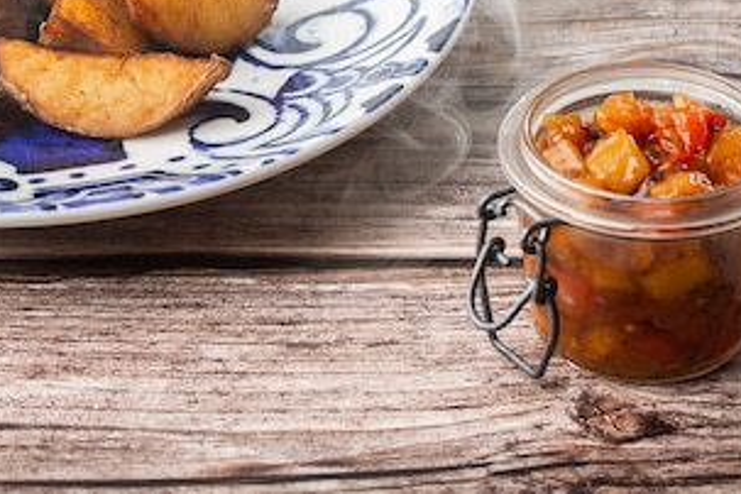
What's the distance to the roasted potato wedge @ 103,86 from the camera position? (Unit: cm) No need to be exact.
82 centimeters
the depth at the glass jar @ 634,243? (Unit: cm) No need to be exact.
73 centimeters
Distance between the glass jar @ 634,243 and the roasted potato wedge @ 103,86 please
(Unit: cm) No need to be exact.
16 centimeters
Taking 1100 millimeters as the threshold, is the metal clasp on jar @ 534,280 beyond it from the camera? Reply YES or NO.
NO
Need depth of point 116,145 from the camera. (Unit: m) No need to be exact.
0.82 meters
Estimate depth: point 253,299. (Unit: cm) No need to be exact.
78 centimeters
